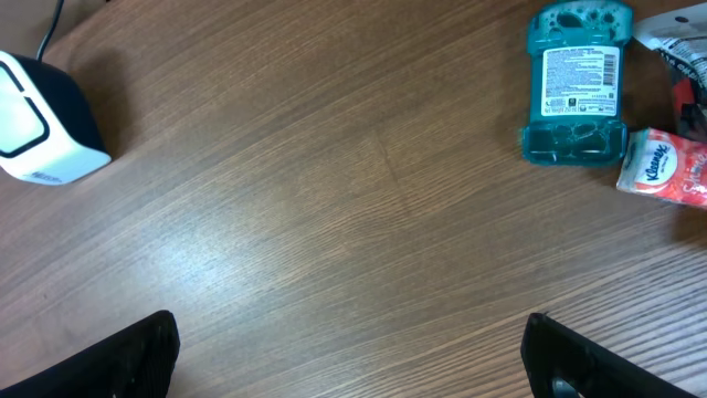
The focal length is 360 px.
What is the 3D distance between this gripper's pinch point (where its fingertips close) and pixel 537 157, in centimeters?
28.0

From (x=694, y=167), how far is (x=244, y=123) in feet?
1.33

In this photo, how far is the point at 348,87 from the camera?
36.8 cm

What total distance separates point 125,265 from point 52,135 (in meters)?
0.16

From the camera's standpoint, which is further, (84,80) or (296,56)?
(84,80)

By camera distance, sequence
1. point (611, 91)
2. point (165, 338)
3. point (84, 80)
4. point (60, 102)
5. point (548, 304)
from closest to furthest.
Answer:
point (165, 338) → point (611, 91) → point (548, 304) → point (60, 102) → point (84, 80)

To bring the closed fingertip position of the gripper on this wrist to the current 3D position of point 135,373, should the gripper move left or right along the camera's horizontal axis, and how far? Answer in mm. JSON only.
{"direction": "left", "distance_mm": 47}

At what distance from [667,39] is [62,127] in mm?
565

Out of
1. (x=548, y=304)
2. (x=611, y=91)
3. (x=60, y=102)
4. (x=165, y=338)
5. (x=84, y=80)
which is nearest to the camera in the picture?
(x=165, y=338)

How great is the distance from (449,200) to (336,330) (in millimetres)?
176

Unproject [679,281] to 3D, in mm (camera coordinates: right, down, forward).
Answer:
(293, 74, 315)

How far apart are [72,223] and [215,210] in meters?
0.19

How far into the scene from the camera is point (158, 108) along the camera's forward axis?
1.339ft

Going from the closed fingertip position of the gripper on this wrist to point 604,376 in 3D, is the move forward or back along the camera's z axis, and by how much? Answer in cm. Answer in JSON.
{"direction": "back", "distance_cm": 2.9}

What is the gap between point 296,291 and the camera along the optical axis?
0.38 metres

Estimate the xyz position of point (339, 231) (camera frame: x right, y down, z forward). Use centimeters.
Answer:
(-1.1, 3.5, 37.1)

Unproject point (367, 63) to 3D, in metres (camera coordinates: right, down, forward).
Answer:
(0.018, -0.137, 0.364)

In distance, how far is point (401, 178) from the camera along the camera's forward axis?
1.177 feet

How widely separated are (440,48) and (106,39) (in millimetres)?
385

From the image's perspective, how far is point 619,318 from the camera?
0.32 meters

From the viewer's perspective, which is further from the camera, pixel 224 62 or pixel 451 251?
pixel 224 62

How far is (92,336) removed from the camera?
0.43 meters

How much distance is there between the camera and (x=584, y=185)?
1.078ft

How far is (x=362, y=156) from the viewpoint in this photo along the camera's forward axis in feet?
1.20

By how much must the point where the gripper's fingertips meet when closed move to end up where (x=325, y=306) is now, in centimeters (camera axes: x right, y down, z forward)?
(-2.6, 7.9, 28.0)

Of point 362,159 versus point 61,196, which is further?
point 61,196

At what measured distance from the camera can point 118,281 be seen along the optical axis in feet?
1.38
